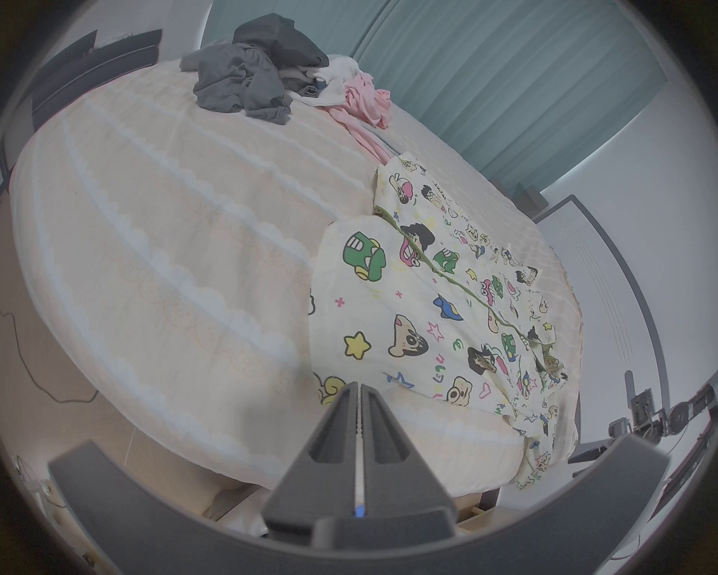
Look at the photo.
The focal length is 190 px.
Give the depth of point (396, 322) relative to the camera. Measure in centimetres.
roughly 17.3cm
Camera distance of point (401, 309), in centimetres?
roughly 18.0cm
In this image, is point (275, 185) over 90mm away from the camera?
yes
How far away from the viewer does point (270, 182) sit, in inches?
roughly 7.1in
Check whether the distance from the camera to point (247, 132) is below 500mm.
yes
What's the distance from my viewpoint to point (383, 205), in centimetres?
roughly 21.9cm
